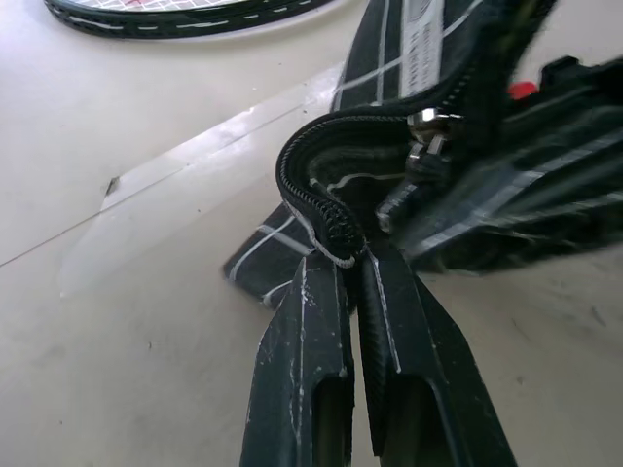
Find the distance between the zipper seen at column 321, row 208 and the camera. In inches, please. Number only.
3.4
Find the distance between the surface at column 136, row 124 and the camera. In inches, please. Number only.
9.7
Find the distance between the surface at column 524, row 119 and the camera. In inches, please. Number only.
3.8
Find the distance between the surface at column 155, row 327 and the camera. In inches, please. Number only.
6.3
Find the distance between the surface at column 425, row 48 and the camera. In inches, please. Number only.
4.4
